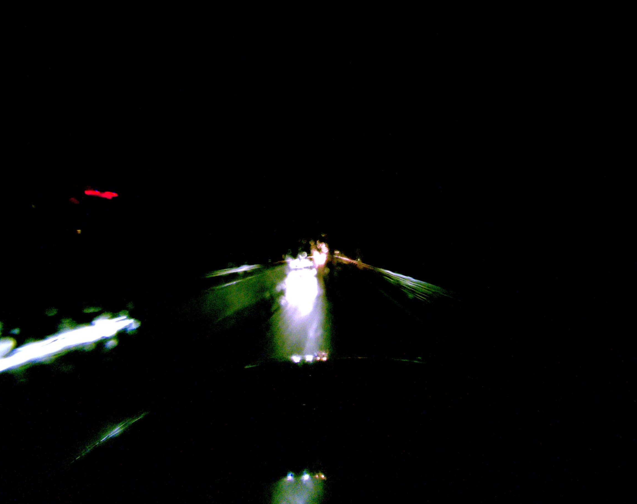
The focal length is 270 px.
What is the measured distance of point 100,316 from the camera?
3693mm

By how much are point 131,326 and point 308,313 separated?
13.2 feet

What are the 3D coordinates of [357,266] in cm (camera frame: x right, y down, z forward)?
(392, 143, 2659)

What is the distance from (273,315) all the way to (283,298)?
8.89 ft

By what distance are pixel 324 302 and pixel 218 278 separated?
3.40 meters

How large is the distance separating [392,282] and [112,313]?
33.7 feet

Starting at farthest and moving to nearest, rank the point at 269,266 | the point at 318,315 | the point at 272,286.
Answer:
the point at 269,266 > the point at 272,286 > the point at 318,315

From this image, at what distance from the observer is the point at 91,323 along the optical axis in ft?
11.9

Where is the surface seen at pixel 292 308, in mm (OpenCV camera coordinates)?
(-705, 1546, 7510)

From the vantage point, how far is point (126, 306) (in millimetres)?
3942

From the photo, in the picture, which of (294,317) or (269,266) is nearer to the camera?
(294,317)

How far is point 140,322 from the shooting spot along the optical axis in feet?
12.4

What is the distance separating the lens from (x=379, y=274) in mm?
14786

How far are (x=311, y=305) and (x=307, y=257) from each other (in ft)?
61.7

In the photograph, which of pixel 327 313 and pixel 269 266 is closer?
pixel 327 313

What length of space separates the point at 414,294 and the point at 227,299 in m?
5.63

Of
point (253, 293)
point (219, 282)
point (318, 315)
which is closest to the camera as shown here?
point (219, 282)

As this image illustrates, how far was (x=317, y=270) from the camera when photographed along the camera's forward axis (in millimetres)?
26486

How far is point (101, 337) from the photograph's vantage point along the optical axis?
3.59m

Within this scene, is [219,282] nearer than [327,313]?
Yes

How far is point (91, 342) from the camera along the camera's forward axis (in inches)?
139

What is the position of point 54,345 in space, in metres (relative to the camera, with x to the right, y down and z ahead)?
(-3.25, 1.13, 3.51)

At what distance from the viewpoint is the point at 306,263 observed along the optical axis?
2685 cm
